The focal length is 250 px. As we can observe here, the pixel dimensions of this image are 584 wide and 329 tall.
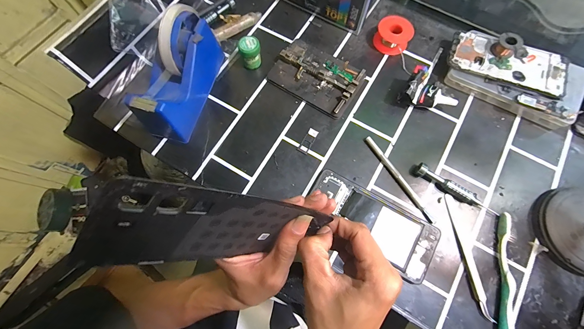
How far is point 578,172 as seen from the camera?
0.35 metres

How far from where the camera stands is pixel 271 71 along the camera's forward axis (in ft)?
1.28

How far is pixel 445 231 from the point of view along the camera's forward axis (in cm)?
32.1

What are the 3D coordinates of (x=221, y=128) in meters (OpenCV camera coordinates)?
(-0.103, -0.053, 0.369)

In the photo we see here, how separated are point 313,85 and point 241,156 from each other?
0.499 feet

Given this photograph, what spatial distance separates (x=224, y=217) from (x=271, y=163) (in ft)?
0.62

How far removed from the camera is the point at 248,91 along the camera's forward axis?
15.19 inches

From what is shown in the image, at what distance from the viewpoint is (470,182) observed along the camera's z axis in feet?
1.12

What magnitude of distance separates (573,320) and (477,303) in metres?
0.11

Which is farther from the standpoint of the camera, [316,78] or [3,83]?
[3,83]

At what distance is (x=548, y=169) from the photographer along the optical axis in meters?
0.35

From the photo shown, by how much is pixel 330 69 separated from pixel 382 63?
87 millimetres

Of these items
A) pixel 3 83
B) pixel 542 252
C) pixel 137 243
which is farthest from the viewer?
pixel 3 83

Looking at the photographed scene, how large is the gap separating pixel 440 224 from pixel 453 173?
75 mm

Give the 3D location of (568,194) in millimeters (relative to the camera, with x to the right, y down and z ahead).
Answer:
(350, 38, 322)

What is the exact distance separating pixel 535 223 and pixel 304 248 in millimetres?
326

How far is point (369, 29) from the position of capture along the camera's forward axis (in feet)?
1.39

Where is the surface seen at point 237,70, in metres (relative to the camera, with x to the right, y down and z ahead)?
(-0.087, -0.151, 0.407)

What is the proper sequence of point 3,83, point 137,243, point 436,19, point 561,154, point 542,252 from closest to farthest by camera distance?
point 137,243, point 542,252, point 561,154, point 436,19, point 3,83

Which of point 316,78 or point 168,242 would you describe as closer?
point 168,242

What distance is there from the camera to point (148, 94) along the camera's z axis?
313mm

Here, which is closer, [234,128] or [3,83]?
[234,128]

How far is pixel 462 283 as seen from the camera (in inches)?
12.00
